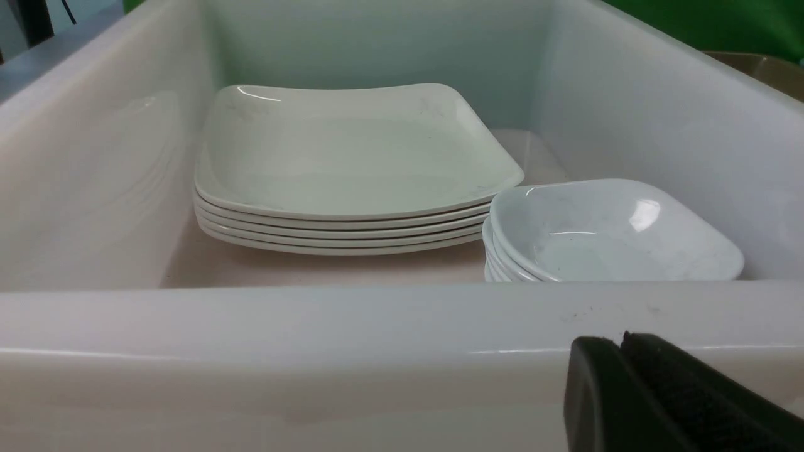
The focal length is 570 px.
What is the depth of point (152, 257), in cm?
33.6
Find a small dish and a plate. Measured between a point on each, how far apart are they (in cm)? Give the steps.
Small dish: at (604, 230), depth ≈ 34.2 cm
Plate: at (380, 152), depth ≈ 46.5 cm
Gap across the image ≈ 15.4 cm
Depth gap = 46.5 - 34.2 = 12.3 cm
Straight-line distance = sqrt(gap across the image^2 + depth gap^2) = sqrt(15.4^2 + 12.3^2) = 19.7 cm
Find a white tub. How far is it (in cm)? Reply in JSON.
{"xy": [403, 365], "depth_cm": 11.0}
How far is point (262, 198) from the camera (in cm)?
39.8
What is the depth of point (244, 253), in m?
0.372
